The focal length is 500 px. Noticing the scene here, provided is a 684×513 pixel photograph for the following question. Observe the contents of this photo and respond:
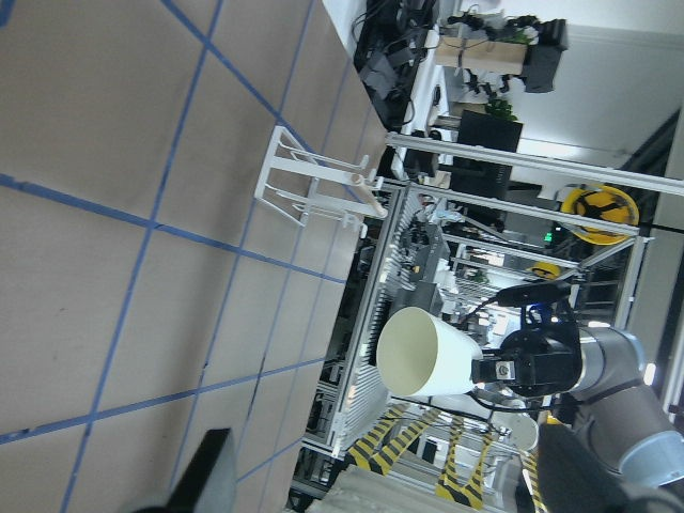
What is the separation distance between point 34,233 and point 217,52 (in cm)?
33.8

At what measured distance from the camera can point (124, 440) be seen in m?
0.660

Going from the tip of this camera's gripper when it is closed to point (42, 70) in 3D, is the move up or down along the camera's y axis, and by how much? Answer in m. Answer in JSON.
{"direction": "up", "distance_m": 0.221}

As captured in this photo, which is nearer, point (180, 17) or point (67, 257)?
point (67, 257)

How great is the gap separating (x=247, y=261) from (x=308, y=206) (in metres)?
0.252

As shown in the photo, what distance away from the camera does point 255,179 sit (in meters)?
0.832

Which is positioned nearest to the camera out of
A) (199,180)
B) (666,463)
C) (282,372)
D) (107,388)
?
(666,463)

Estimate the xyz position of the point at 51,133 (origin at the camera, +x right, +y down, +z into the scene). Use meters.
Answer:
(-0.267, -0.114, 0.451)

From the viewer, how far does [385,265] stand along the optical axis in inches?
83.27

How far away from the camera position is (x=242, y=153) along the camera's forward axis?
2.531 ft

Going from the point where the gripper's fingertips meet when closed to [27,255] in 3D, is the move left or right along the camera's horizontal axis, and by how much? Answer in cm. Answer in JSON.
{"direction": "left", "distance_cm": 30.5}

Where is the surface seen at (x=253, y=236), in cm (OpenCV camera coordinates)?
(-16.1, -3.9, 87.7)

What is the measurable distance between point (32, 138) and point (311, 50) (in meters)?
0.595

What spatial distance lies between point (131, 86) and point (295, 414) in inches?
39.93

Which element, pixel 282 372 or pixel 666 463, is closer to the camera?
pixel 666 463

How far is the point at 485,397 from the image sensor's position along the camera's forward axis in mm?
526

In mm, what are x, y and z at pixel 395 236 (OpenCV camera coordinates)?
(222, -95, 2163)

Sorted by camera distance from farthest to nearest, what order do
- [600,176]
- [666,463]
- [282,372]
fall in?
1. [600,176]
2. [282,372]
3. [666,463]

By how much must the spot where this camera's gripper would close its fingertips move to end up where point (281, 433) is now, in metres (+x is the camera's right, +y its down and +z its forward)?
(-0.174, 0.389, 1.106)

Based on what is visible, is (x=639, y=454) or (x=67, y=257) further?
(x=639, y=454)

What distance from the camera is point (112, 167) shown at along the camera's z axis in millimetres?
529

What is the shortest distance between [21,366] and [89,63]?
0.298 metres

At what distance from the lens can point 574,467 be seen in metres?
0.122

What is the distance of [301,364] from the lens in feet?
4.272

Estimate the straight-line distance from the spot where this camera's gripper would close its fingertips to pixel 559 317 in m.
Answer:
0.434

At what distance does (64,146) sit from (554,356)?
19.90 inches

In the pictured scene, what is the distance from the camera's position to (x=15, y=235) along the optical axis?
440 millimetres
